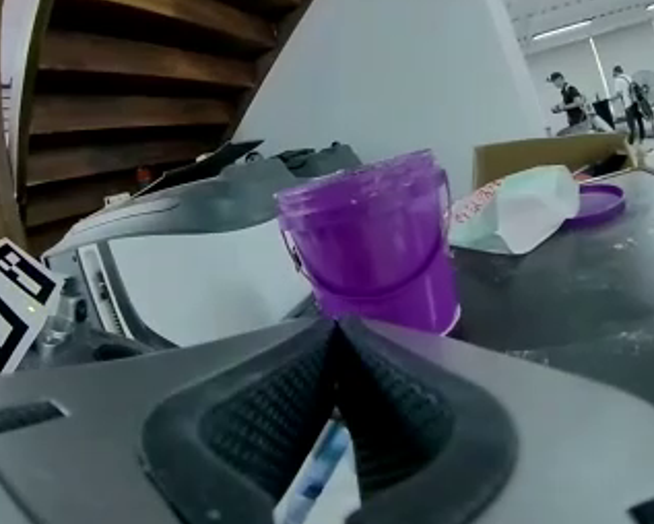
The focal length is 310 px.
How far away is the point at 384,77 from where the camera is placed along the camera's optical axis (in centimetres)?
136.2

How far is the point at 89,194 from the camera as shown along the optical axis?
1449mm

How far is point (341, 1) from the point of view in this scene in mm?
1238

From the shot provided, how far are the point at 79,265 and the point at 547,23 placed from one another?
497.8cm

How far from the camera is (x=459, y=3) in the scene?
106.7 cm

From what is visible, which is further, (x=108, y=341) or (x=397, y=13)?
(x=397, y=13)

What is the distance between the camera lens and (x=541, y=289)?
0.918 feet

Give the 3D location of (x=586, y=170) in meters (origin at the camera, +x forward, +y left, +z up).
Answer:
(0.822, -0.880, 0.255)

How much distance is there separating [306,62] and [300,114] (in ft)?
0.979

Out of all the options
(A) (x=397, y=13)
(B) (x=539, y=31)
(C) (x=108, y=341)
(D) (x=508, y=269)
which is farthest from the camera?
(B) (x=539, y=31)

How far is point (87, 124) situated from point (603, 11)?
552.9cm

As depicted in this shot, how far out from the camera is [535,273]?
1.018 ft

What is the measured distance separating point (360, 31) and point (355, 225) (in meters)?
1.555

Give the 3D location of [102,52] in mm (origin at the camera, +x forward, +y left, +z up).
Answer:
(880, 907, 741)

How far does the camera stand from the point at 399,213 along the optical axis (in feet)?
0.776

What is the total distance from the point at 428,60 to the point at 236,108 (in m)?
1.206

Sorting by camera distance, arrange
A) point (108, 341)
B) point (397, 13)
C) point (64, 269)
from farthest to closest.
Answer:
point (397, 13)
point (64, 269)
point (108, 341)

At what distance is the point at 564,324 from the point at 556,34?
4805 mm

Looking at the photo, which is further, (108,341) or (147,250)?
(147,250)

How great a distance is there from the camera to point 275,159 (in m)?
0.723

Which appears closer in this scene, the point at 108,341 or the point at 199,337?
the point at 108,341

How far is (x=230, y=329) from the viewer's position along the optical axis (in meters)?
0.559

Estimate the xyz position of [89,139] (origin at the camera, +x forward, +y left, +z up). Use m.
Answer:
(1.253, 1.187, 0.524)
